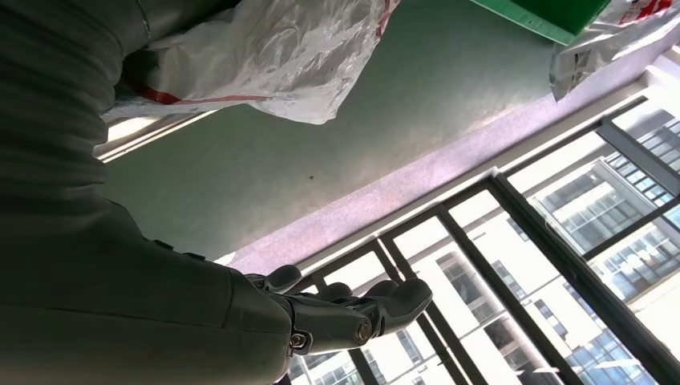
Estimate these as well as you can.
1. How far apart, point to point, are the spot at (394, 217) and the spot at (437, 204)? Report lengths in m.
0.52 metres.
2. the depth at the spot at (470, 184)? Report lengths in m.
3.36 metres.
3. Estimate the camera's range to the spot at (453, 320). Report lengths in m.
2.86 metres.
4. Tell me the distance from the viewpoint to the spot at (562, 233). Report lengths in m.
3.24 metres.
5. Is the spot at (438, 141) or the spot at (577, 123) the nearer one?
The spot at (438, 141).
